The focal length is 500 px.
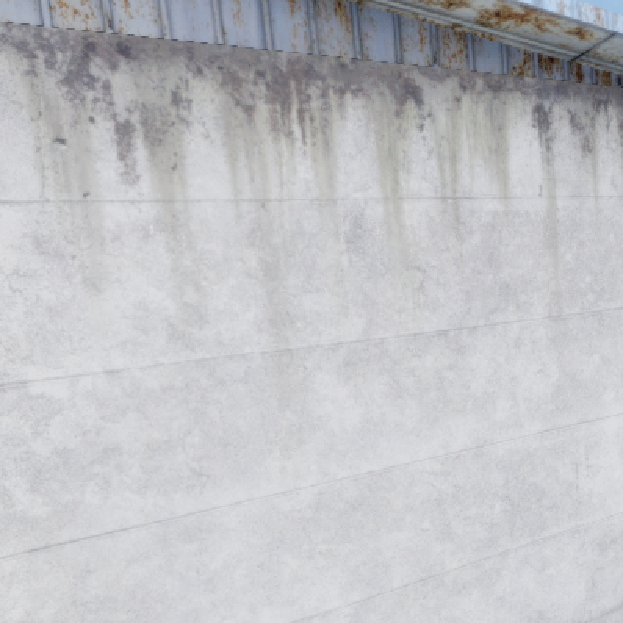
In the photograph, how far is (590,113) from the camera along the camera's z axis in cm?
629

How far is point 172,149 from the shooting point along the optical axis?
14.9 ft

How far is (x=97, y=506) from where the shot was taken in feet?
13.5

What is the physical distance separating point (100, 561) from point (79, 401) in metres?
1.38

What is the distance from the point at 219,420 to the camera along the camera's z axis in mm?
4506

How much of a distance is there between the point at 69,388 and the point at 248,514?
1.92 meters

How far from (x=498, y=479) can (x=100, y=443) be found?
4.29m

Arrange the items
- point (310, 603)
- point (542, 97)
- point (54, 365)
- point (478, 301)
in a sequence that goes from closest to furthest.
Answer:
point (54, 365)
point (310, 603)
point (478, 301)
point (542, 97)

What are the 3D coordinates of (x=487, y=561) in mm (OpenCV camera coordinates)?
(2067, 2932, 5465)

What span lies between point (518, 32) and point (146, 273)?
4.59m

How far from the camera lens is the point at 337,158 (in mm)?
5073

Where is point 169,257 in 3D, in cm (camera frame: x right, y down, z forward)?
(-122, -43, 446)

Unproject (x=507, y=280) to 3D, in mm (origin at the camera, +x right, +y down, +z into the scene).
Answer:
(2240, -315, 5740)

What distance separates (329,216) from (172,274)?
1593 mm

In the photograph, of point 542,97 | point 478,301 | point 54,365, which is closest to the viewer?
point 54,365

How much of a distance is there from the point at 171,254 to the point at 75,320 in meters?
0.95

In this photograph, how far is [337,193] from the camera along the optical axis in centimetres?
505

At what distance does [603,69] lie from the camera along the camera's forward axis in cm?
636

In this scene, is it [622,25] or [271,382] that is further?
[622,25]

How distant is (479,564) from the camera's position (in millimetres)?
5423

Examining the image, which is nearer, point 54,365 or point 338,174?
point 54,365

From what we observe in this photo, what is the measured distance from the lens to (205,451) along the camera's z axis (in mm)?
4442

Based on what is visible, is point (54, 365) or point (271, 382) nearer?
point (54, 365)
